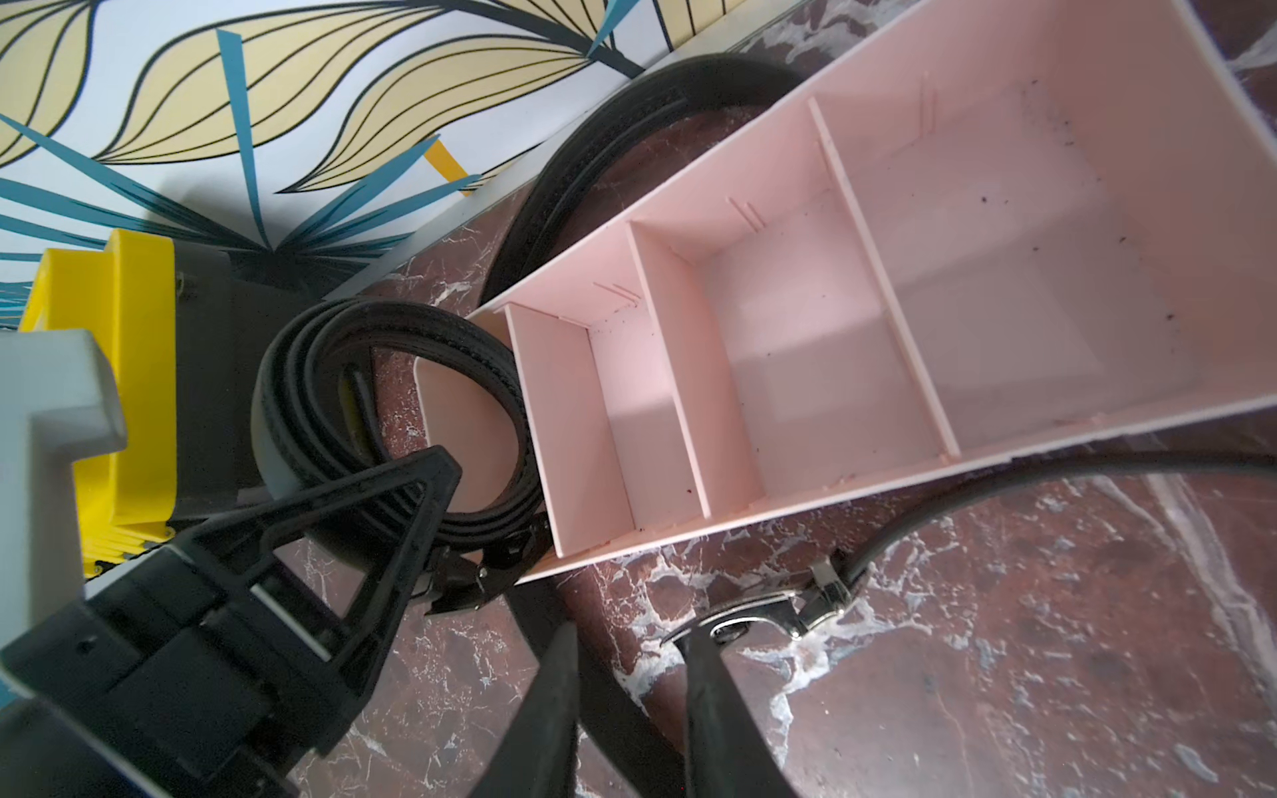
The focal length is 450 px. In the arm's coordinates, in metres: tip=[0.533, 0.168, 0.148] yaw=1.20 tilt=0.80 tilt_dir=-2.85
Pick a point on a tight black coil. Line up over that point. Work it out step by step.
Tight black coil: pixel (326, 358)
Where the gripper would land: (782, 549)
Error right in the picture ~ -0.134 m
Error up in the picture ~ 0.072 m
Picture right, in the arm's axes = (cos(yaw), sin(yaw)) = (cos(1.20), sin(1.20)) = (0.362, 0.932)
Picture up, in the arm's axes = (-sin(yaw), cos(yaw)) = (-0.932, 0.362)
Move = error right * picture right + error up * picture up = -0.134 * (0.362, 0.932) + 0.072 * (-0.932, 0.362) = (-0.116, -0.099) m
Goal = tip + move = (0.533, 0.168) + (-0.116, -0.099) = (0.417, 0.069) m
Length of the move = sqrt((-0.116)**2 + (-0.099)**2) = 0.153 m
Lined up to begin with (within 0.02 m)? 0.153 >= 0.02, so no
